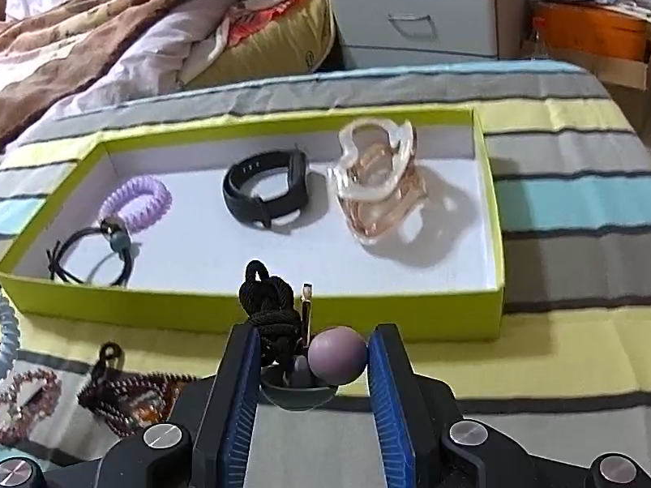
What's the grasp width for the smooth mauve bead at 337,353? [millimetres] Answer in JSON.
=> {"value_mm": 15}
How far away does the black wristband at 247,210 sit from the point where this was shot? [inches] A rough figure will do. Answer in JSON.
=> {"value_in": 11}
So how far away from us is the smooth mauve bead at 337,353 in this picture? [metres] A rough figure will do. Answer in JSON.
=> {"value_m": 0.12}
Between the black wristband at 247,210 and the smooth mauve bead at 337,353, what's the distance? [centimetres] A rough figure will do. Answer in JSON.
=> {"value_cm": 18}
